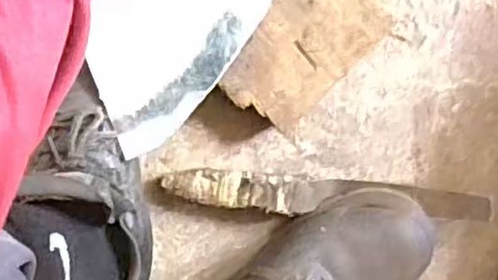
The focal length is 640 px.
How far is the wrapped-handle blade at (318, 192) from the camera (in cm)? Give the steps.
Endpoints: (157, 183), (492, 212)
Actual span ≈ 31.5 cm
Span in pixels = √((492 - 157)² + (212 - 183)²) = 336 px
Distance = focal length · actual span / span in pixels = 640 · 31.5 / 336 = 60.0 cm
